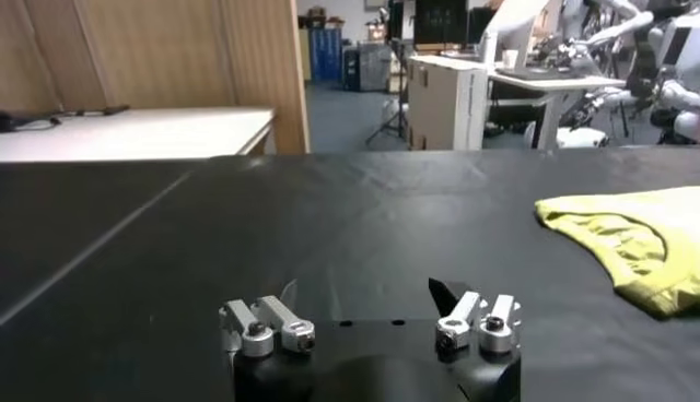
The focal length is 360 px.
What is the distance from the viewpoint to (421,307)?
1.077 ft

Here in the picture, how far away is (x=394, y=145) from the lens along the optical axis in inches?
137.86

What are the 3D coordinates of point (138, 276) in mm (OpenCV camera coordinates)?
(-232, 81, 389)

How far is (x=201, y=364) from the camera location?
28.4cm

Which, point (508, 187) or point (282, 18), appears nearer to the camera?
point (508, 187)

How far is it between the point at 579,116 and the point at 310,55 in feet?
17.148

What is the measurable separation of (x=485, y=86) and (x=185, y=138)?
3.288ft

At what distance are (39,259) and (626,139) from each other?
157.46 inches

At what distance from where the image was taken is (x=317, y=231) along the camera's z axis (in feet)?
1.502

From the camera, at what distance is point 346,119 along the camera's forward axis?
4505 mm

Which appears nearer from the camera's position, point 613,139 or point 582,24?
point 582,24

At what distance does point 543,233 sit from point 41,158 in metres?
1.024

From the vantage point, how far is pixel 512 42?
2448 mm

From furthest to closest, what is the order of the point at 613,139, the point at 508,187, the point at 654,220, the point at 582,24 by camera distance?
the point at 613,139 → the point at 582,24 → the point at 508,187 → the point at 654,220

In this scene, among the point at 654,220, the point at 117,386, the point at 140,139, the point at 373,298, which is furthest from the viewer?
the point at 140,139

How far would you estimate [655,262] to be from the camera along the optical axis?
0.366 metres

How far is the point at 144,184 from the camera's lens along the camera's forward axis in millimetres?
623

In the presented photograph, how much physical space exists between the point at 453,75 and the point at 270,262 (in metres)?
1.123

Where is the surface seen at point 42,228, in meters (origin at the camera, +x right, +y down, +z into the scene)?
(-0.430, 0.037, 0.495)

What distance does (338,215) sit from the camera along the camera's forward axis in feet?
1.612

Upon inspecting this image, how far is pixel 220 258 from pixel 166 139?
0.653 m

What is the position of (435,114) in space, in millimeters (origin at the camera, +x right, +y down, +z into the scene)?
(359, -373, 1514)

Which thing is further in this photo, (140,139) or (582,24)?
(582,24)
